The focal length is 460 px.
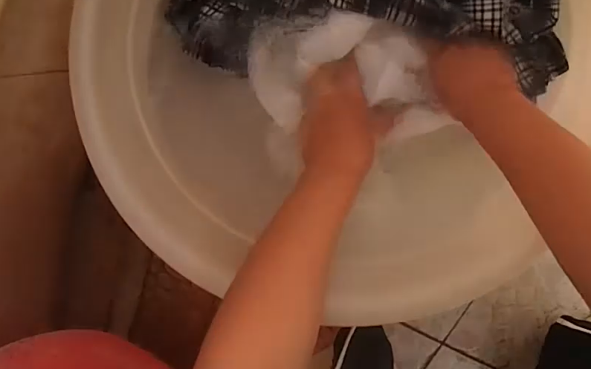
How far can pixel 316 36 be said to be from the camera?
40.8 cm

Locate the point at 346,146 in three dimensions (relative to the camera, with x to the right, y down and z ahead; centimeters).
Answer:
(4.4, -3.4, 40.6)

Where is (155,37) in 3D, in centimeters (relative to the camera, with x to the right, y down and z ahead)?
(-14.7, -14.5, 42.7)

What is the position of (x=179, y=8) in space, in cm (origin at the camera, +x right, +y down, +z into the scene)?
(-12.6, -17.4, 42.7)

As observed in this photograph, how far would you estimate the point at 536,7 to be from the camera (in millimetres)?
346

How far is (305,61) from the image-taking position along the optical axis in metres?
0.42

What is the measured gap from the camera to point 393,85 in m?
0.42

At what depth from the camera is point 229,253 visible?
0.41 m

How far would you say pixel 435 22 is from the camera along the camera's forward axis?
372mm

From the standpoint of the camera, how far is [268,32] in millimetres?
419

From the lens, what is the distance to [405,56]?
42.0 centimetres

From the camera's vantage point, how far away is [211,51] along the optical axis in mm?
430
